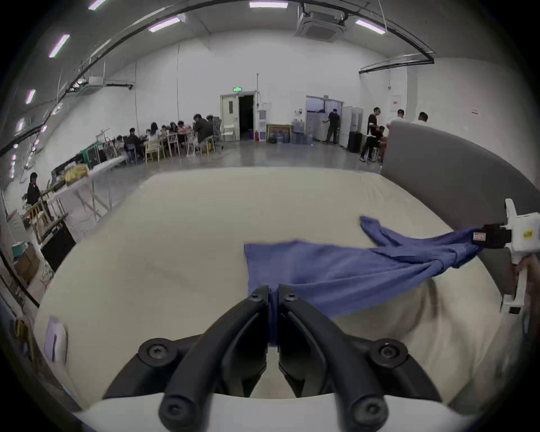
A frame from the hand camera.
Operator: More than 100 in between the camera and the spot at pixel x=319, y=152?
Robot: Yes
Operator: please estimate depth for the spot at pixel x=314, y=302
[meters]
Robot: 0.199 m
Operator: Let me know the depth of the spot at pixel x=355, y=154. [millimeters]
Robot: 5019 mm
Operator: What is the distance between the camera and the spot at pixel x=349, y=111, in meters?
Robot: 5.004 m
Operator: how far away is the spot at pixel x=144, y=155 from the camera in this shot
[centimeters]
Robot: 407.9 cm
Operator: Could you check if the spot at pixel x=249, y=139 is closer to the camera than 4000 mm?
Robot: No
